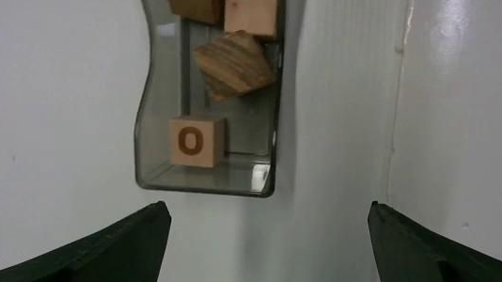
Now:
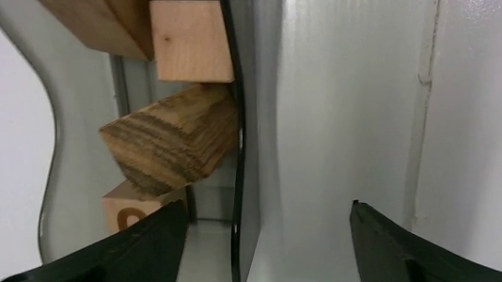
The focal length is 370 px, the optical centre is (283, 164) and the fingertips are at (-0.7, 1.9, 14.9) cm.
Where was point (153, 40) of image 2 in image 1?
[225, 5]
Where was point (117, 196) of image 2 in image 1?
[181, 118]
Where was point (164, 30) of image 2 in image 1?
out of view
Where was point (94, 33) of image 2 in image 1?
out of view
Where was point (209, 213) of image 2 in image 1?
[239, 149]
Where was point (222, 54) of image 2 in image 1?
[270, 17]
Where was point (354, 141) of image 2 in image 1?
[350, 94]
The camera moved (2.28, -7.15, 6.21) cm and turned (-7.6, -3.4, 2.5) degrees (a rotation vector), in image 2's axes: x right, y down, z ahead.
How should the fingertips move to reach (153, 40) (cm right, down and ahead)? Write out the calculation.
In image 1: (225, 5)
Lens distortion: small
With the camera's turn undone = (225, 5) rotated by (7.6, 3.4, -2.5) degrees = (236, -53)
Parallax in y = -53 - 40 = -93 px
Pixels from centre = -53 - 164 = -217 px
Depth = (focal length * move down - pixels from centre * move ahead) / parallax = (370 * (-7.15) - (-217) * 6.21) / (-93) = (-2645.5 - (-1347.57)) / (-93) = -1297.93 / (-93) = 14.0 cm
Right of the camera = (x - centre x) * depth / focal length = (153 - 283) * 14.0 / 370 = -4.9 cm
Down from the camera = (y - centre y) * depth / focal length = (40 - 164) * 14.0 / 370 = -4.7 cm
From the fingertips = (right, down, depth) - fingertips = (-4.9, -4.7, 14.0) - (-0.7, 1.9, 14.9) = (-4.2, -6.6, -0.9) cm
Is that point where the fingertips would close? no
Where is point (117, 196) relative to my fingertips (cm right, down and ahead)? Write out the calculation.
In image 1: (181, 118)
Lens distortion: small
With the camera's turn undone = (181, 118) rotated by (7.6, 3.4, -2.5) degrees = (199, 72)
Parallax in y = 72 - 196 = -124 px
Pixels from centre = 72 - 164 = -92 px
Depth = (focal length * move down - pixels from centre * move ahead) / parallax = (370 * (-7.15) - (-92) * 6.21) / (-124) = (-2645.5 - (-571.32)) / (-124) = -2074.18 / (-124) = 16.7 cm
Right of the camera = (x - centre x) * depth / focal length = (117 - 283) * 16.7 / 370 = -7.5 cm
Down from the camera = (y - centre y) * depth / focal length = (196 - 164) * 16.7 / 370 = 1.4 cm
From the fingertips = (right, down, depth) - fingertips = (-7.5, 1.4, 16.7) - (-0.7, 1.9, 14.9) = (-6.8, -0.5, 1.8) cm
Is that point where the fingertips would close? no
